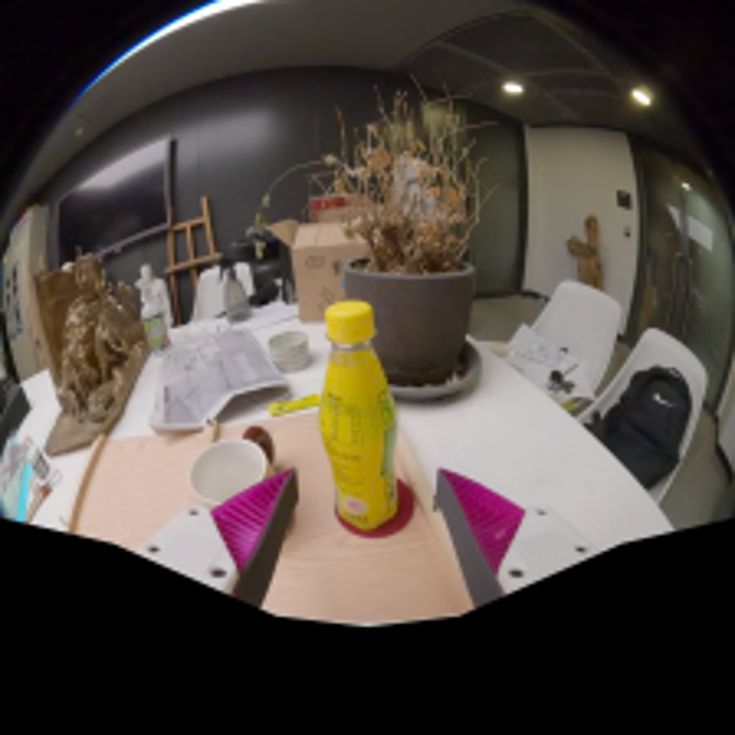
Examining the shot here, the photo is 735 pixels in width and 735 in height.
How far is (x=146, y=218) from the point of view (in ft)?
4.996

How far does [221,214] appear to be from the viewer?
1.857 metres

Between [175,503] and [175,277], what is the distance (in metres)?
2.335

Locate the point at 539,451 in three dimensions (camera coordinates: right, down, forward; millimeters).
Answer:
(248, 122, 348)

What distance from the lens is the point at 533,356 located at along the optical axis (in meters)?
1.116

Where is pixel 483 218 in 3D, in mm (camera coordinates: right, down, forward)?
(1374, -1758, 2876)

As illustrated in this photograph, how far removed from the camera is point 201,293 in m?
1.523

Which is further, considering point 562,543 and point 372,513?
point 372,513

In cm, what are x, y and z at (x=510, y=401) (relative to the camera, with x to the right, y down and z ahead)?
(24.7, 6.1, 45.3)

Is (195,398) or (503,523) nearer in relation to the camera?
(503,523)

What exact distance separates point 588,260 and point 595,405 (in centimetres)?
255.2

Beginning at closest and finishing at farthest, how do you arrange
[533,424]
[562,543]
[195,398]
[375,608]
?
[562,543], [375,608], [533,424], [195,398]

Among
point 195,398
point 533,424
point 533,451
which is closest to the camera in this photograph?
point 533,451

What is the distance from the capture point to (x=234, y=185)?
177.9cm

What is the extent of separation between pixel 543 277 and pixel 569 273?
452 millimetres

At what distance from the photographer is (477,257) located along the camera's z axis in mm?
3089

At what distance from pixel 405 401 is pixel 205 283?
157.9cm

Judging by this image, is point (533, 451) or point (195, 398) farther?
point (195, 398)

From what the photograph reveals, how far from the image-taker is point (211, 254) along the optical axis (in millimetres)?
1911

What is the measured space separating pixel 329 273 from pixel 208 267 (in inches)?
73.54

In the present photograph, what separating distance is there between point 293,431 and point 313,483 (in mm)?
106

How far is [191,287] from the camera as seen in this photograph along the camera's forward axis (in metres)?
2.034

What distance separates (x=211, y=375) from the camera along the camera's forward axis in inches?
21.33
